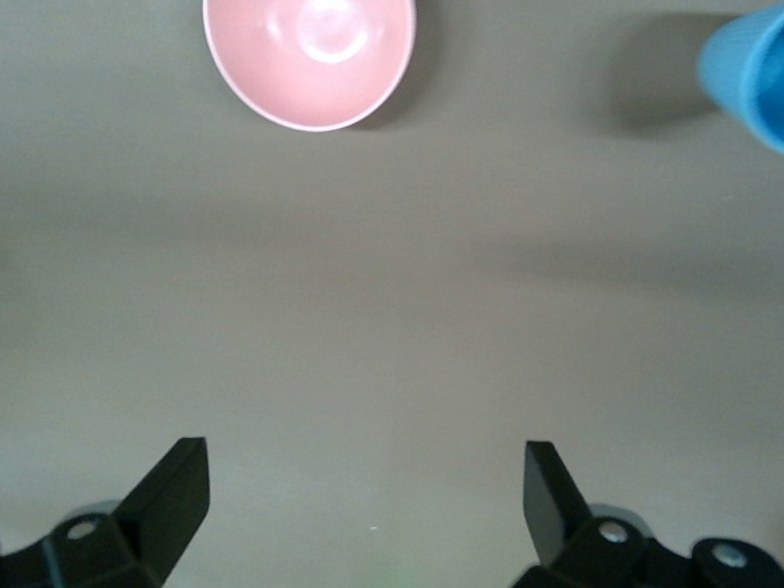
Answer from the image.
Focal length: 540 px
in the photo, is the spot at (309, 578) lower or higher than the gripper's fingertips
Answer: In the photo, the spot at (309, 578) appears lower than the gripper's fingertips.
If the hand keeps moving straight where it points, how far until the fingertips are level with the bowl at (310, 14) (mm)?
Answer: Around 234mm forward.
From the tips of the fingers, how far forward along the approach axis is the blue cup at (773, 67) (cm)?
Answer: Around 21.2cm forward.
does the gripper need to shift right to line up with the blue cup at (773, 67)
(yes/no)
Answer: Yes.
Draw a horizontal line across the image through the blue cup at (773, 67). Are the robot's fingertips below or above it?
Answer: In the image, the robot's fingertips are below the blue cup at (773, 67).
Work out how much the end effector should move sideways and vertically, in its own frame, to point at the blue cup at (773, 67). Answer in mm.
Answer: It's 258mm right and 163mm up.
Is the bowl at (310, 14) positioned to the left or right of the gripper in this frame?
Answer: Should be left.
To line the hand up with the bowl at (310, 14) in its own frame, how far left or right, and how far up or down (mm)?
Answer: Move the gripper 55mm left and 203mm up.
